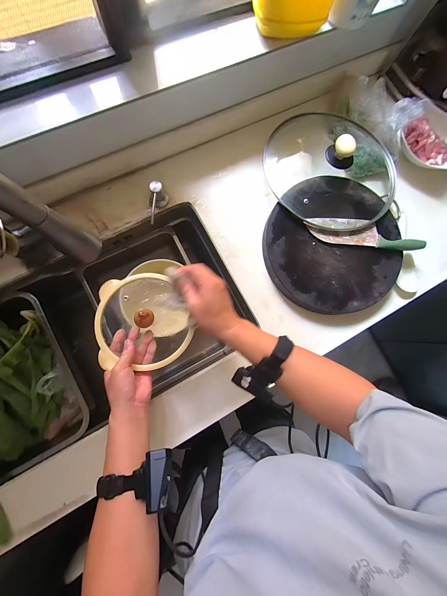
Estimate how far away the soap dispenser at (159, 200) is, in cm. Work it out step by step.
Endpoints: (151, 181), (152, 224)
Physical span: about 9.6 cm
Span in the image = sqrt((152 - 151)^2 + (224 - 181)^2) = 43 px
Focal length: about 240 px
Depth = focal length * physical span / span in the image = 240 * 9.6 / 43 = 53.6 cm
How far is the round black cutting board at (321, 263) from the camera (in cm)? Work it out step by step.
Endpoints: (263, 259), (402, 259)
Physical span: about 32.9 cm
Span in the image = 402 - 263 = 139 px
Depth = focal length * physical span / span in the image = 240 * 32.9 / 139 = 56.8 cm
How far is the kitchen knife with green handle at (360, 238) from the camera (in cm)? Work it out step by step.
Endpoints: (309, 231), (426, 242)
Physical span: about 26.8 cm
Span in the image = sqrt((426 - 309)^2 + (242 - 231)^2) = 118 px
Depth = focal length * physical span / span in the image = 240 * 26.8 / 118 = 54.5 cm
